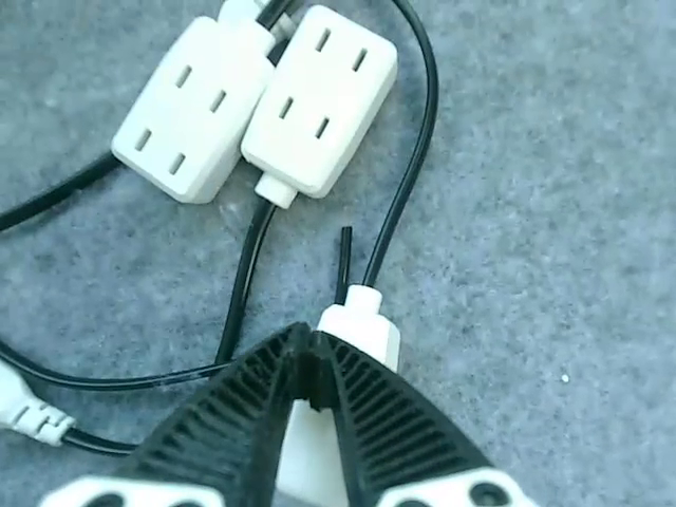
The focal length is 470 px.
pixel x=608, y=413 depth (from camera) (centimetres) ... 13.6
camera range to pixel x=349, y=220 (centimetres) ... 15.0
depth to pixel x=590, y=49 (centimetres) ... 14.5
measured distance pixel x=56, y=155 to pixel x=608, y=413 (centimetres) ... 18.8
